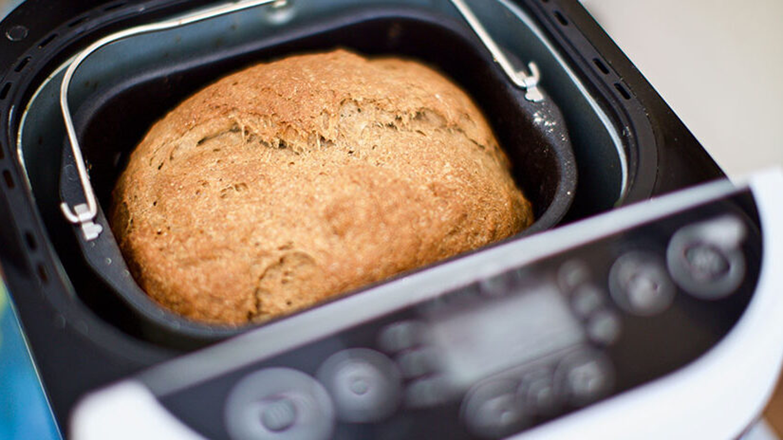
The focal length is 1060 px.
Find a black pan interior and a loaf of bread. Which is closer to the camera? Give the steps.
Black pan interior: at (350, 31), depth: about 46.7 cm
Loaf of bread: at (308, 185), depth: about 39.2 cm
Compare the depths: 39.2 < 46.7
Answer: loaf of bread
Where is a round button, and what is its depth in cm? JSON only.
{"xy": [362, 384], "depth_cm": 32.1}
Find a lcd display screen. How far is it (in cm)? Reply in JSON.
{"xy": [504, 333], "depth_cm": 32.5}
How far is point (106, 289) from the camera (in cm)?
37.7
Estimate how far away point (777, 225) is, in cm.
34.9
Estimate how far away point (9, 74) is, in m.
0.412
